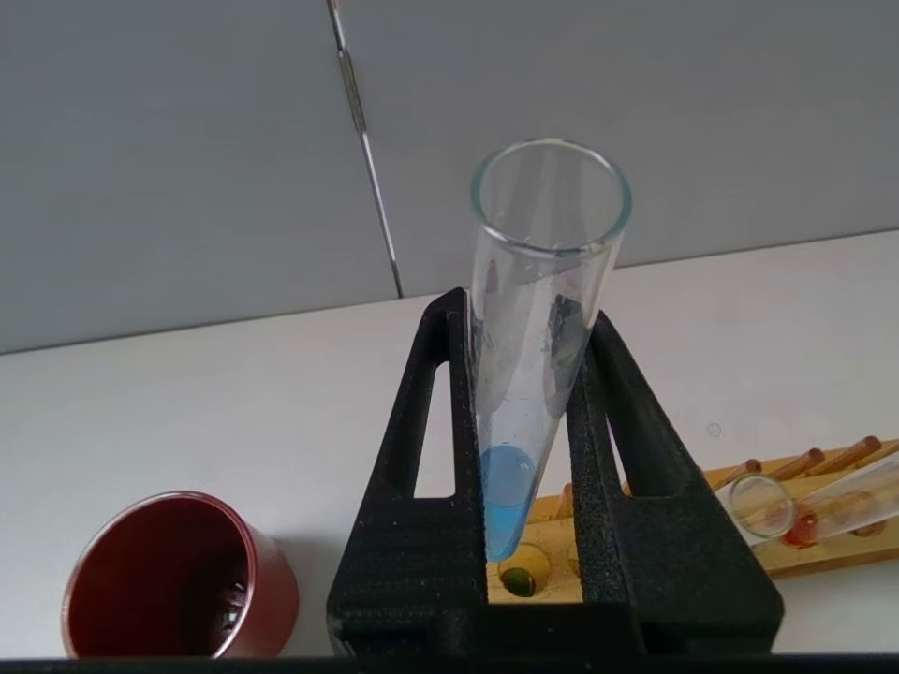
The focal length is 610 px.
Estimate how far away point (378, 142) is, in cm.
30.9
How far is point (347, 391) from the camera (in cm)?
41.1
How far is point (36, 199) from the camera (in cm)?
30.9
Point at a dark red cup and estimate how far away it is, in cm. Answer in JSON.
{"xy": [181, 588], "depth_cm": 33.1}
